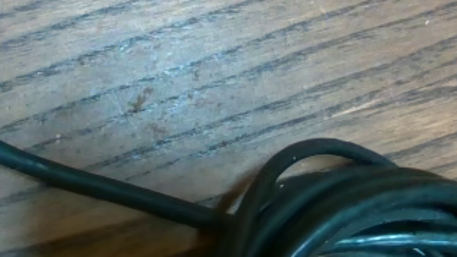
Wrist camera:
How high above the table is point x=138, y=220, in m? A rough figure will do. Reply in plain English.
It's 0.00 m up.
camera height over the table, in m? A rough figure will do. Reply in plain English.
The camera is at 0.10 m.
